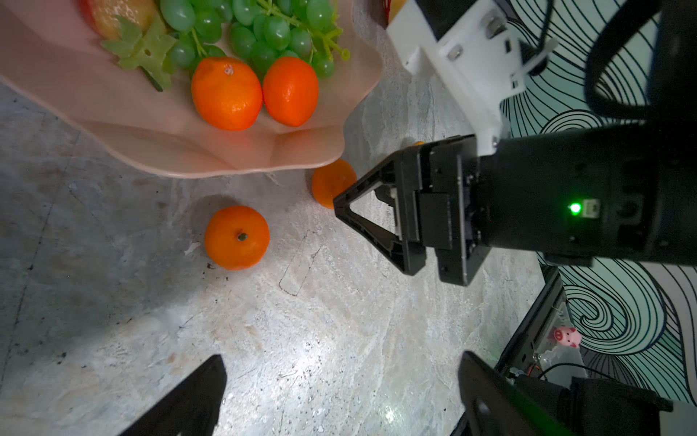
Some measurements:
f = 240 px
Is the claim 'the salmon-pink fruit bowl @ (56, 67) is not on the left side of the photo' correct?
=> no
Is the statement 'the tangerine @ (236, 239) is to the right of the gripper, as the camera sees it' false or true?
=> false
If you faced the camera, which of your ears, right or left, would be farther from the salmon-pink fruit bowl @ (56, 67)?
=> left
